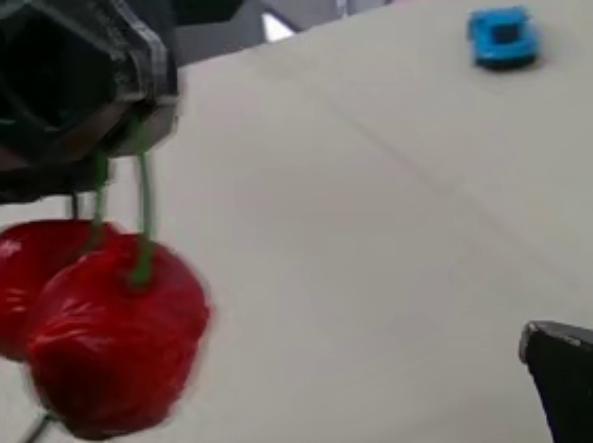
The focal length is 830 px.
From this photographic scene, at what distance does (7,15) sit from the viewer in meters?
0.134

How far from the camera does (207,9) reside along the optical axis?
0.583ft

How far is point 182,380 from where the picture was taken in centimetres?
11.4

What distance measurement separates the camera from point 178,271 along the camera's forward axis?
0.117 metres

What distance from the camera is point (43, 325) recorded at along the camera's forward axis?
0.351ft

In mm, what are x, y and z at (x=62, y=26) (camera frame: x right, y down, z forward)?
(-37, -31, 128)

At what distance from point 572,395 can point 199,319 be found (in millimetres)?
49

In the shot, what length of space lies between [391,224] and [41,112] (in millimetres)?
364

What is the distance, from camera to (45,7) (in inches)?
5.20

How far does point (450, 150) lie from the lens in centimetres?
54.9

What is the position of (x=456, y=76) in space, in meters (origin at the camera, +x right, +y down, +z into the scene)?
(0.116, -0.106, 0.644)

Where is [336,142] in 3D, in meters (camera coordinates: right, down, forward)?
(0.025, -0.054, 0.582)

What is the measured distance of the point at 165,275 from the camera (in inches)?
4.55

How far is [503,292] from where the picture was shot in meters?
0.424
